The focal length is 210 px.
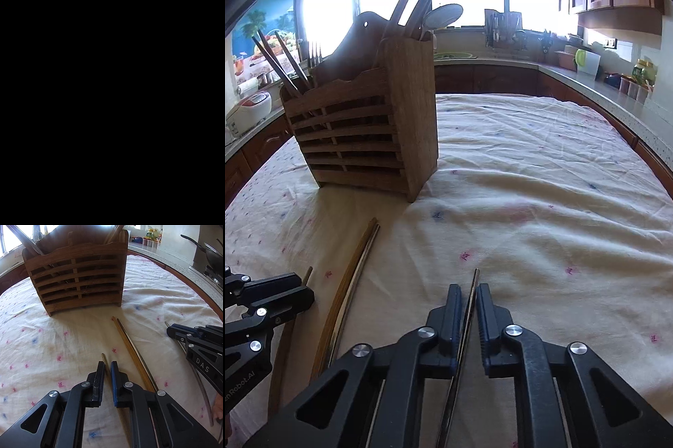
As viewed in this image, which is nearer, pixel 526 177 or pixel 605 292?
pixel 605 292

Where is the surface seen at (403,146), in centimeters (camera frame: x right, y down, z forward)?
(-3.5, -5.8, 15.0)

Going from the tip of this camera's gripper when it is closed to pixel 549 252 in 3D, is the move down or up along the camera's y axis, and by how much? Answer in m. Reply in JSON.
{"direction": "up", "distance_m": 0.024}

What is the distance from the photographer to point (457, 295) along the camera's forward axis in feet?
0.359

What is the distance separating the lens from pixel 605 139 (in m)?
0.273

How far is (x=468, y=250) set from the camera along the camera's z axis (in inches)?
5.77

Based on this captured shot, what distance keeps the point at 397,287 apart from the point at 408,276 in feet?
0.034

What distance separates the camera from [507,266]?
13.5cm

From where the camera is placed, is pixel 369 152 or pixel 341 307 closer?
pixel 341 307

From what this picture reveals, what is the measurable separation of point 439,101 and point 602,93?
1.443ft

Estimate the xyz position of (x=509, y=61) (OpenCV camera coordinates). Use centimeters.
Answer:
(30.1, -89.3, 87.4)

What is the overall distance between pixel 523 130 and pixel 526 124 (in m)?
0.031

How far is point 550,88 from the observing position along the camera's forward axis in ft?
2.385

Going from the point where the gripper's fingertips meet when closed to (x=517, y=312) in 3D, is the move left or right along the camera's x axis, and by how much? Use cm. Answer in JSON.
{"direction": "right", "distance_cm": 2.8}

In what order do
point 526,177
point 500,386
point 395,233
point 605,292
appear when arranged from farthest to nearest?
point 526,177
point 395,233
point 605,292
point 500,386

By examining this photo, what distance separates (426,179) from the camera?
0.202 meters

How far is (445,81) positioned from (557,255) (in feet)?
4.028

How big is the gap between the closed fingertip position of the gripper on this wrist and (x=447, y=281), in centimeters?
1.6

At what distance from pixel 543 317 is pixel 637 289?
8.6 cm

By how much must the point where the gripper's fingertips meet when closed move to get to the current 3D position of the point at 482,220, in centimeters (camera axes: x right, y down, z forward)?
(1.4, -4.7, 3.8)

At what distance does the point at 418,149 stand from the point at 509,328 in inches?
5.96

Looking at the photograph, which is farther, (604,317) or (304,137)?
(304,137)

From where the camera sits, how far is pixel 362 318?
117 millimetres

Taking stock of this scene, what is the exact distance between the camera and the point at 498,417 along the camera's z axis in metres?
0.073

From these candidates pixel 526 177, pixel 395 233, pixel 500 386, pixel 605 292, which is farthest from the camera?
pixel 526 177

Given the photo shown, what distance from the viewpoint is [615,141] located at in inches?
10.62

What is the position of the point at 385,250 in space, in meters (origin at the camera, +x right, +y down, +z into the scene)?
(-0.047, 0.019, 0.152)
